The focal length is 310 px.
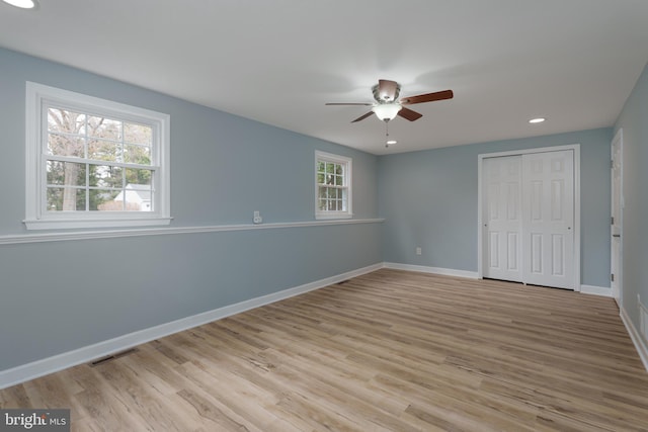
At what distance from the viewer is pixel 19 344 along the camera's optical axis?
2.25m

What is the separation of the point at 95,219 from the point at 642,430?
3.99 m

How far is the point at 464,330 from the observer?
3152 mm

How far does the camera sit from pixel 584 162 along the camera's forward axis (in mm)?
4500

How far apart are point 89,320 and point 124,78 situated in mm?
2092

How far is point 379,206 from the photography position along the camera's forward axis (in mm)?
6566

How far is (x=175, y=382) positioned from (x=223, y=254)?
158 centimetres

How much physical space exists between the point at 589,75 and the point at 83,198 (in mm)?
4447

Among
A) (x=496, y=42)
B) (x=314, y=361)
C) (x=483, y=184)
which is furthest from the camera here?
(x=483, y=184)

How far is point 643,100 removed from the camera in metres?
2.56

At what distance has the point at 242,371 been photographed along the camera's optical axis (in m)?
2.37

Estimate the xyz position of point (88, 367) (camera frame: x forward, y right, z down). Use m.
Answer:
(2.43, -1.84, 1.19)

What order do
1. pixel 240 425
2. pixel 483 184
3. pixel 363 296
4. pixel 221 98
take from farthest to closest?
1. pixel 483 184
2. pixel 363 296
3. pixel 221 98
4. pixel 240 425

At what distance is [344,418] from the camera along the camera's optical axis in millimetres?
1828

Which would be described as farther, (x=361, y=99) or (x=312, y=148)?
(x=312, y=148)

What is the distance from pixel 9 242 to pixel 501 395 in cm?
356

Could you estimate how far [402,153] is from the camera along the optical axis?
20.4 ft

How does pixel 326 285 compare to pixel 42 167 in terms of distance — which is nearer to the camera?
pixel 42 167

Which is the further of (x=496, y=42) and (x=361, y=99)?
(x=361, y=99)

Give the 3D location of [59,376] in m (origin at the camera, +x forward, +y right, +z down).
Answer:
(2.30, -1.96, 1.19)

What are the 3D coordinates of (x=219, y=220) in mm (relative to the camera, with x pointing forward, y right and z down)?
(3584, -1211, 47)

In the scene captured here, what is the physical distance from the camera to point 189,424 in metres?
1.78

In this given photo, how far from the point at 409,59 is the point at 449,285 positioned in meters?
3.72
